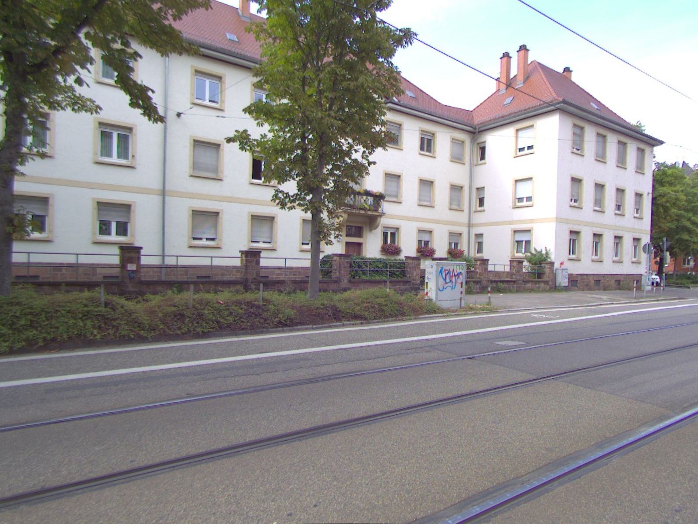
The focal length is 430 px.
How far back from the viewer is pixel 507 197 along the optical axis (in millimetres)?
26769

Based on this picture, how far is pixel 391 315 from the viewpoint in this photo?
11.4 metres

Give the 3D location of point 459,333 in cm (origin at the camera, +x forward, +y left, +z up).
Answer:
(882, -227, -141)

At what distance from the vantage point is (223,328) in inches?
344

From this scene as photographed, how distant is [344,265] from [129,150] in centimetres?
994

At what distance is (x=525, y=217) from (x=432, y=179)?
6.01 m

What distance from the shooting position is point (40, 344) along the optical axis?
704cm

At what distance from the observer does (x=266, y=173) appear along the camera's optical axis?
1198cm

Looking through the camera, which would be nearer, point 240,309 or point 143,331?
point 143,331

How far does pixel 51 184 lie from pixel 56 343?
11.7 m

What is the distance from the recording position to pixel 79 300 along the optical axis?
7.82 metres

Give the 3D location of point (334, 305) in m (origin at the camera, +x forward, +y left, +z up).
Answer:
(10.83, 0.36, -1.05)

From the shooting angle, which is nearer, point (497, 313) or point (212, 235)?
point (497, 313)

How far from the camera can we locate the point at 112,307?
8.10 meters

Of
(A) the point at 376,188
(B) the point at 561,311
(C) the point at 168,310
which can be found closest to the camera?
(C) the point at 168,310

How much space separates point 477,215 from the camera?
1129 inches

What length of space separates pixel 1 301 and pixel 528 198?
2519 cm

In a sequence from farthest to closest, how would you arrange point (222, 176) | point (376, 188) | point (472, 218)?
point (472, 218) > point (376, 188) > point (222, 176)

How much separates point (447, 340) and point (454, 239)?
22.0 meters

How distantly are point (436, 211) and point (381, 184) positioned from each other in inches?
184

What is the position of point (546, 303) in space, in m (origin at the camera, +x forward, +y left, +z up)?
(16.49, -7.64, -1.55)

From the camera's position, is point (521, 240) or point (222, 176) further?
point (521, 240)

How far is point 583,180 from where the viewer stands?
26024 millimetres
